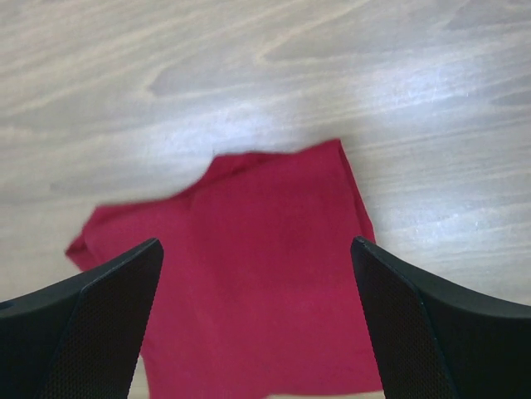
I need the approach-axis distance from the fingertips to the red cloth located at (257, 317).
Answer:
Around 26 mm
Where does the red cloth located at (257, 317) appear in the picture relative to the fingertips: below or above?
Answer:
Below
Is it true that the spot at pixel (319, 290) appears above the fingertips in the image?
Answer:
No
